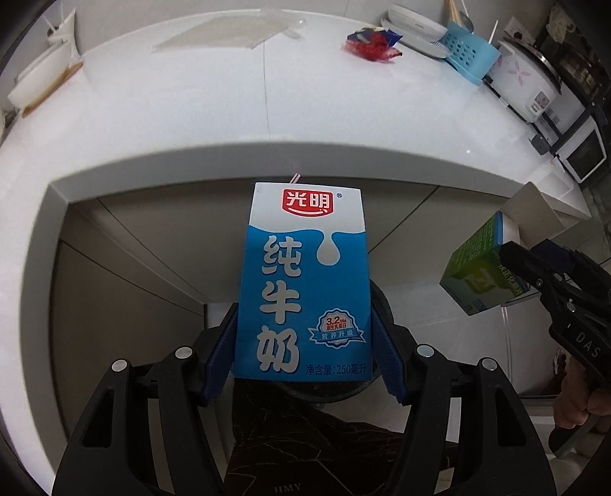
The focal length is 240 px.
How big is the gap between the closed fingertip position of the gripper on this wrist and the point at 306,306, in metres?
0.03

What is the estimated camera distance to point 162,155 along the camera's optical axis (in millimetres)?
131

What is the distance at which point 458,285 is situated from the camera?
16.3cm

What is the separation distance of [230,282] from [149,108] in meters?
0.44

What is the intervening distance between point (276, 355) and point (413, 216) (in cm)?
29.7

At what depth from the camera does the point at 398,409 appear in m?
0.83

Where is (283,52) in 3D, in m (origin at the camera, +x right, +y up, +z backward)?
(-0.024, 0.234, -0.204)

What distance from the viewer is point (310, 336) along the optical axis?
3.90 inches

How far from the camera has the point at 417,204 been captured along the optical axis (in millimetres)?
283

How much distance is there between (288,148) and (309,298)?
0.10 m

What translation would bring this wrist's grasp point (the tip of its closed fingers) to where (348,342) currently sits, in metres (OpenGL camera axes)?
(0.020, -0.006, 0.032)

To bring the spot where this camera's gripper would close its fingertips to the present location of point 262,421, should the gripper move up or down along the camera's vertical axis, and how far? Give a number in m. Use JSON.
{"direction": "down", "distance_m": 0.299}

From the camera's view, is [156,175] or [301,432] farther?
[301,432]

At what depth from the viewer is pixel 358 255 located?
118 millimetres

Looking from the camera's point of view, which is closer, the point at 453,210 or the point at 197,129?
the point at 197,129

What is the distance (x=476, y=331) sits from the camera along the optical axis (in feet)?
3.33

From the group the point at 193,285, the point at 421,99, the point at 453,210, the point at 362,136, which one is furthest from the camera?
the point at 193,285

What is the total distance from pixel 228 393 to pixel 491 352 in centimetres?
144.1

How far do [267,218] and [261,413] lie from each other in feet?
1.50

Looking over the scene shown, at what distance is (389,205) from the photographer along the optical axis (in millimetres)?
282

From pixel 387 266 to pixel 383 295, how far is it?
0.429ft

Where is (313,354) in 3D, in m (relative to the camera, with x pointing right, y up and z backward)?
(0.004, -0.045, -0.096)

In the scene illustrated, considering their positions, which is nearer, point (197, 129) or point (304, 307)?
point (304, 307)

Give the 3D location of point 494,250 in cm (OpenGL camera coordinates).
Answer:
(13.0, 0.1, -12.1)

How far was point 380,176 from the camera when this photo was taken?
187 mm

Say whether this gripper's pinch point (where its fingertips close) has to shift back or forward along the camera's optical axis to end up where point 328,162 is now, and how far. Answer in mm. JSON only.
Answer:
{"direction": "forward", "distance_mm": 36}

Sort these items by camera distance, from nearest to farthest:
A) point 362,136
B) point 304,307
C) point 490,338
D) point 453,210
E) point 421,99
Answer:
point 304,307, point 362,136, point 421,99, point 453,210, point 490,338
